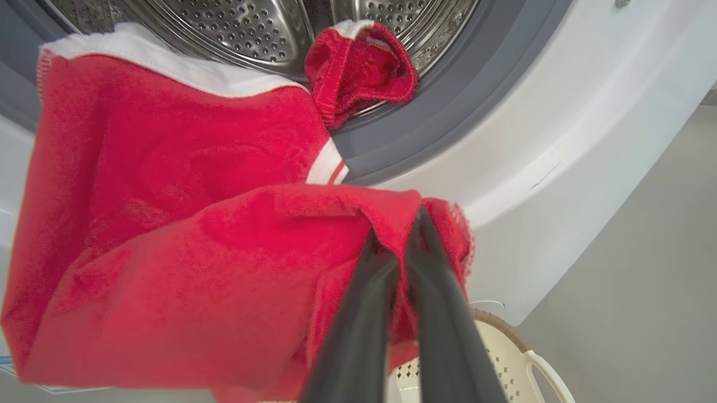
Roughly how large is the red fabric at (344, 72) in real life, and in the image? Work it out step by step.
Physical span ~ 7.4 cm
Edge pixels: (312, 85), (404, 50)
Apparent span = sqrt((404 - 312)**2 + (85 - 50)**2) = 98 px
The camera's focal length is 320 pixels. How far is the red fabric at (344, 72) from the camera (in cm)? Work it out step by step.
Depth = focal length * physical span / apparent span = 320 * 7.4 / 98 = 24.2 cm
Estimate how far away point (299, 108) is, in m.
0.212
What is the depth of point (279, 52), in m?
0.488
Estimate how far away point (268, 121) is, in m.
0.206
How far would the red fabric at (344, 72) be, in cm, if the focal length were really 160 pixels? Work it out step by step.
Depth = focal length * physical span / apparent span = 160 * 7.4 / 98 = 12.1 cm
